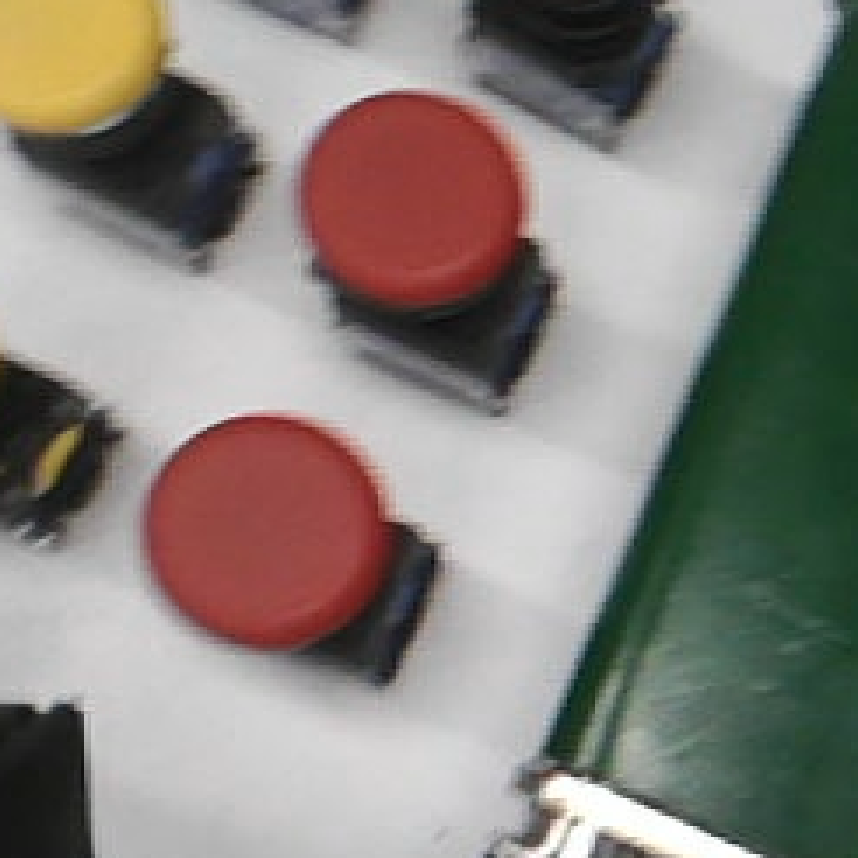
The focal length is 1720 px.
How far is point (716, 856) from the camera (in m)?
0.264
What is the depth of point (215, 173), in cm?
33.5
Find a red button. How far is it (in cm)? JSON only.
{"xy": [267, 527], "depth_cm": 26.8}
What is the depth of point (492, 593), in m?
0.341
